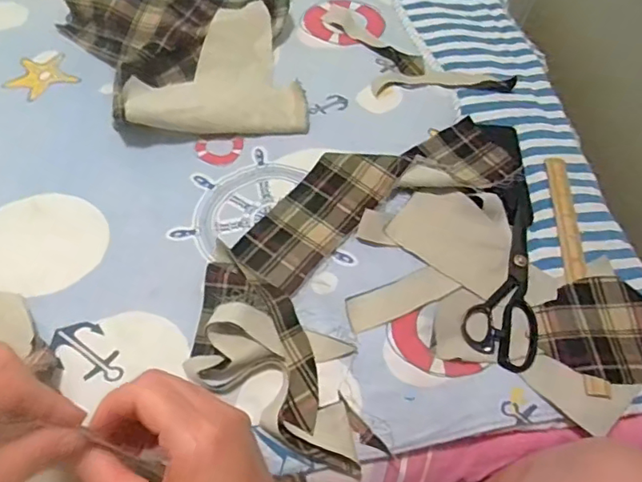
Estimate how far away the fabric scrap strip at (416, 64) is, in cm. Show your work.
Edges: (322, 16), (510, 91)
True span across the view ~ 31.0 cm
Span in the image = sqrt((510 - 322)**2 + (91 - 16)**2) = 202 px
Focal length ~ 540 px
Depth = focal length * true span / span in the image = 540 * 31.0 / 202 = 82.9 cm
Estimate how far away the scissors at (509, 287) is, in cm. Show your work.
Edges: (494, 188), (502, 368)
True span across the view ~ 22.0 cm
Span in the image = sqrt((502 - 494)**2 + (368 - 188)**2) = 180 px
Depth = focal length * true span / span in the image = 540 * 22.0 / 180 = 66.0 cm
